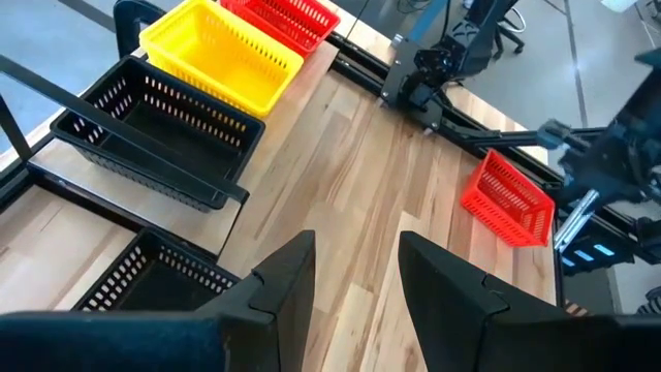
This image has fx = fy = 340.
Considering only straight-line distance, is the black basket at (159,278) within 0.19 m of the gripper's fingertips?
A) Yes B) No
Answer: B)
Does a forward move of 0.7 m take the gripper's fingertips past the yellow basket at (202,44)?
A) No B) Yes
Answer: B)
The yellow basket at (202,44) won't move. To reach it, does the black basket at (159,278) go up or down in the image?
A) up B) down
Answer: A)
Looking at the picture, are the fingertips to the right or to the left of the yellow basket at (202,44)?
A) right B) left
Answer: A)
